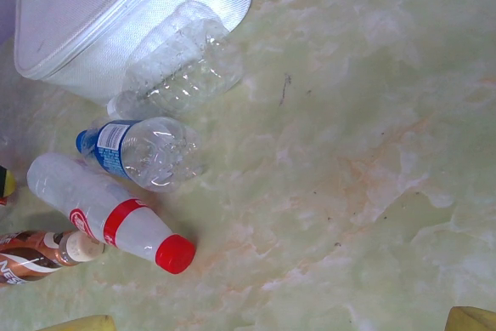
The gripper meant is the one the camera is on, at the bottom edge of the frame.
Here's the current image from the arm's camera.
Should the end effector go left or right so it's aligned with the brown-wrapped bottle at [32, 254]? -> Confirmed: left.
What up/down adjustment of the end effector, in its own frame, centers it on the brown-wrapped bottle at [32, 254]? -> Move the gripper 12.2 cm down.
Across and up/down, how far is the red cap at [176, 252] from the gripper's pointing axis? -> You'd move 8.2 cm to the left and 8.2 cm down.
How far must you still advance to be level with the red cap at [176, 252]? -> Something like 15.8 cm.
